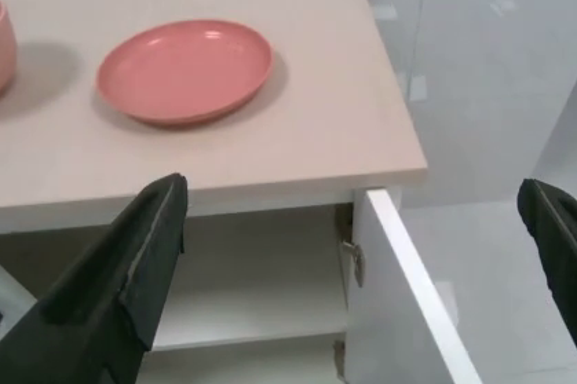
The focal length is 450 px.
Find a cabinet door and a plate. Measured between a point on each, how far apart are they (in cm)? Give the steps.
Cabinet door: at (415, 314), depth ≈ 34.5 cm
Plate: at (183, 68), depth ≈ 47.5 cm
Difference in the image plane ≈ 31.3 cm
Depth difference = 47.5 - 34.5 = 13.0 cm
Straight-line distance = sqrt(difference in the image plane^2 + depth difference^2) = sqrt(31.3^2 + 13.0^2) = 33.9 cm
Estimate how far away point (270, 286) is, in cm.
72.9
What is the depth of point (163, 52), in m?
0.491
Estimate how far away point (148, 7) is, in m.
0.562
